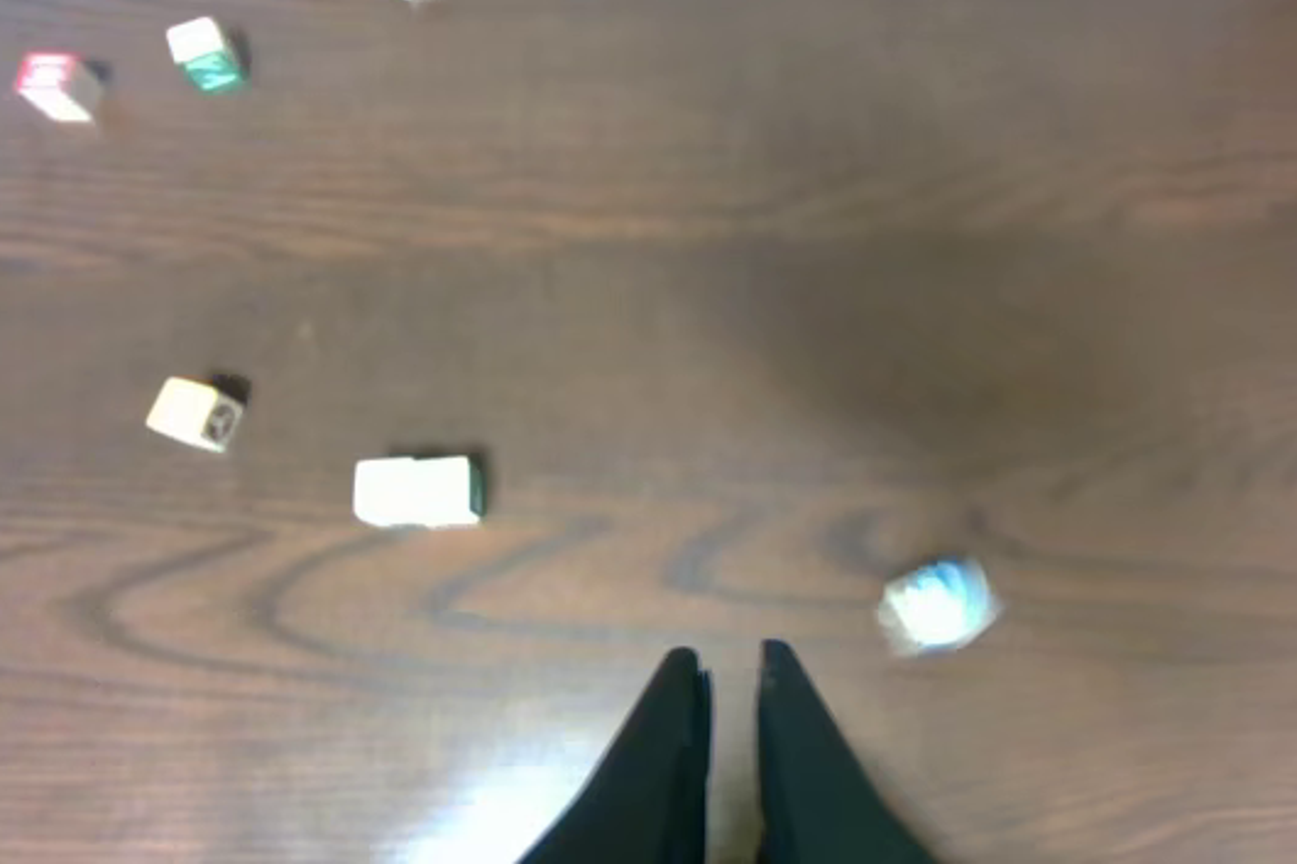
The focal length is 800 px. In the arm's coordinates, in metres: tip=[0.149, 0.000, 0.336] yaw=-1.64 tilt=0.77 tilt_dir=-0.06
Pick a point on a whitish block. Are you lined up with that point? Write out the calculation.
Whitish block: pixel (414, 493)
Spot straight below the gripper: (722, 704)
Offset right in the image ≈ -0.168 m
Offset up in the image ≈ 0.107 m
Image right, in the arm's axes = (cos(yaw), sin(yaw)) = (cos(-1.64), sin(-1.64)) = (-0.069, -0.998)
Image up, in the arm's axes = (-sin(yaw), cos(yaw)) = (0.998, -0.069)
Move = offset right · image right + offset up · image up = -0.168 · (-0.069, -0.998) + 0.107 · (0.998, -0.069) = (0.118, 0.160) m
New position = tip + move = (0.149, 0.000) + (0.118, 0.160) = (0.267, 0.160) m
Distance to move = √(0.118² + 0.160²) = 0.199 m
Lined up (within 0.02 m)? 0.199 ≥ 0.02, so no
